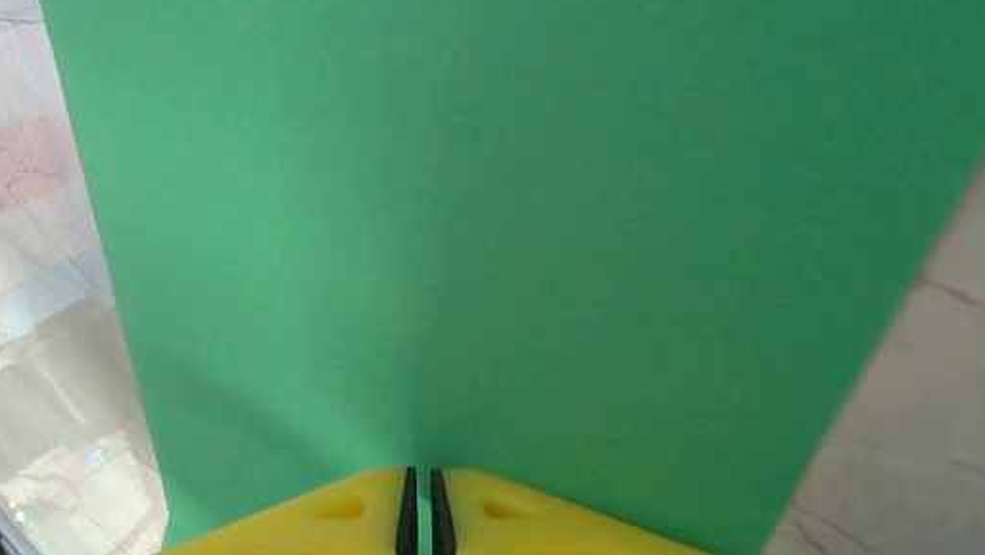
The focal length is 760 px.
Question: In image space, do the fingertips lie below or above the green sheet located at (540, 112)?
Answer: Below

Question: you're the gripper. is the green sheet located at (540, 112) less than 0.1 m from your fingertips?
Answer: Yes

